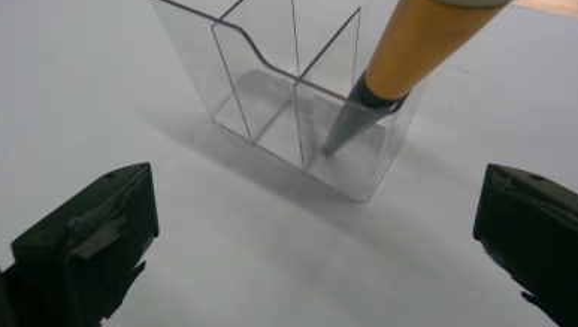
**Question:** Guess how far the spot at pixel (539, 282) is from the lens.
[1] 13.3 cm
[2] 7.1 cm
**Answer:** 2

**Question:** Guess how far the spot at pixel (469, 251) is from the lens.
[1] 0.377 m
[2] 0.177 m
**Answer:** 2

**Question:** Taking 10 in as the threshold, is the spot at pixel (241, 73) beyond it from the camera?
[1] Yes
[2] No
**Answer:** 2

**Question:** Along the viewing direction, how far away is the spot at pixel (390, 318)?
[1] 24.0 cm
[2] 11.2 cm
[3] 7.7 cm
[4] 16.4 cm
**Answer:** 4

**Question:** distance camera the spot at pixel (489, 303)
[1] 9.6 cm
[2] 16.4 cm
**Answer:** 2

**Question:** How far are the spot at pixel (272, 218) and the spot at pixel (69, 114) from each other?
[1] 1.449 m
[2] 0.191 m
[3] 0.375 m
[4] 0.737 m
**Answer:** 2

